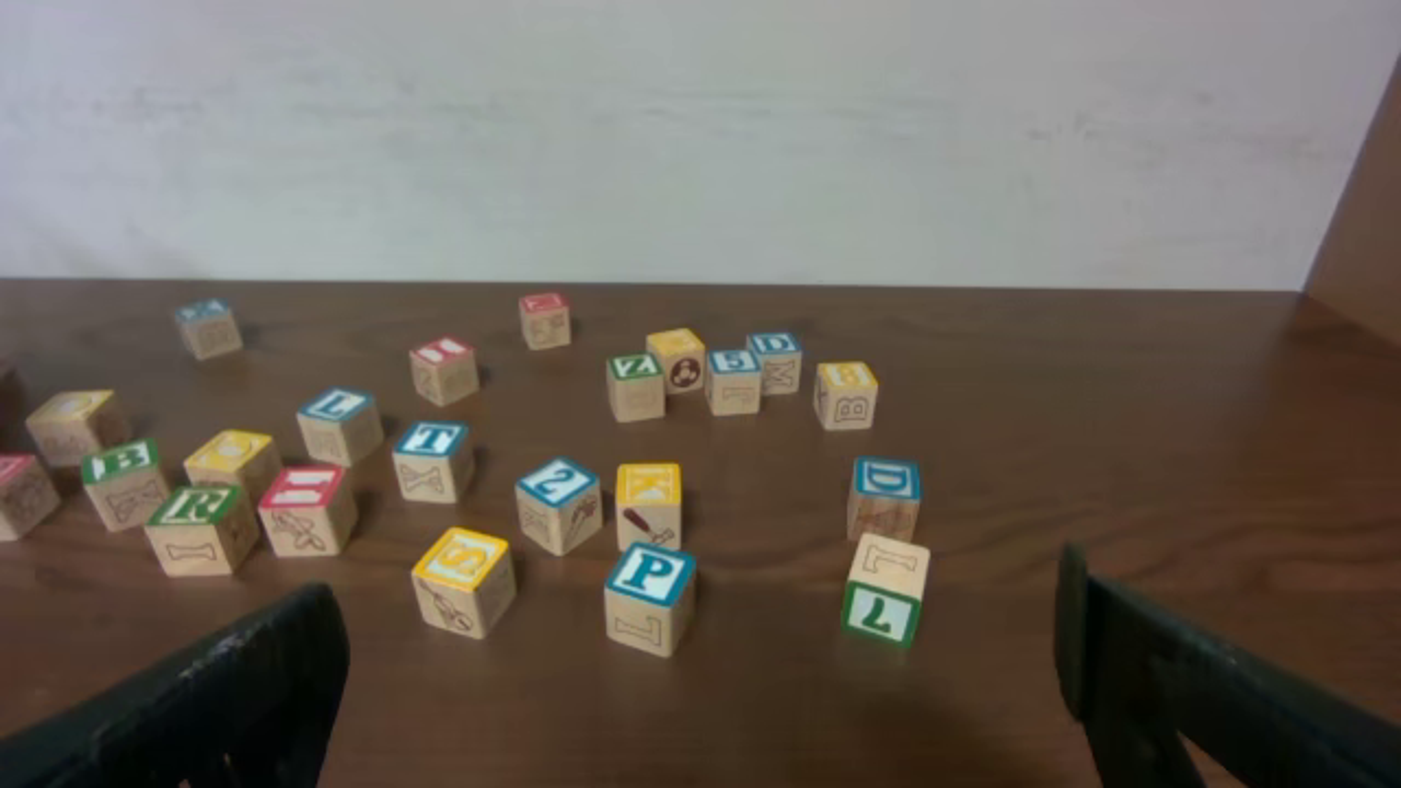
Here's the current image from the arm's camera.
(1) Camera's view: is leftward or rightward the way to push the patterned cube at (557,493) so it ends up touching the yellow-faced cube at (843,392)?
Solution: rightward
(2) To pan the camera from the patterned cube at (557,493) toward the yellow-faced cube at (843,392), which way should it not turn, left or right?
Solution: left
